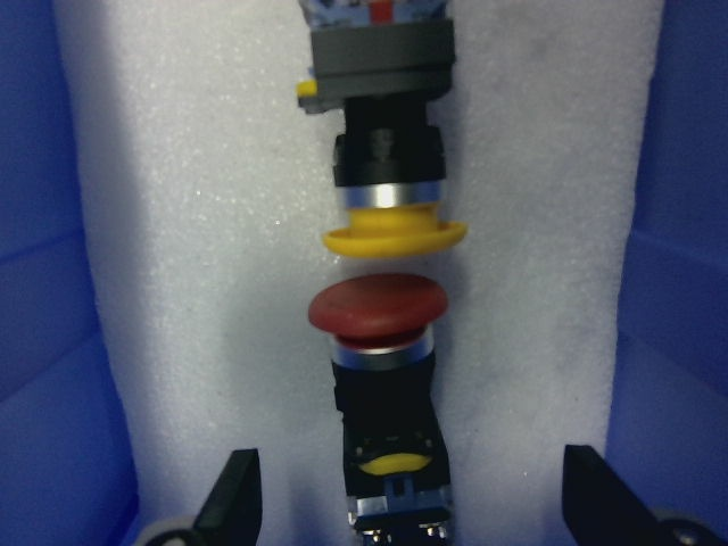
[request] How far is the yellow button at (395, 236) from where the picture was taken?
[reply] The depth is 131 mm.
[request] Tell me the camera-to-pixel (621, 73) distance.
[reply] I'd estimate 153 mm.
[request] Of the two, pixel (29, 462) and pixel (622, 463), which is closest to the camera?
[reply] Pixel (29, 462), by the look of it.
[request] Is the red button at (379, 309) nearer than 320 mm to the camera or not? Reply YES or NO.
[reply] YES
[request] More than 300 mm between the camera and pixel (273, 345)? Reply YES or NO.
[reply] NO
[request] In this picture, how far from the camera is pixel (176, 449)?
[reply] Around 177 mm.
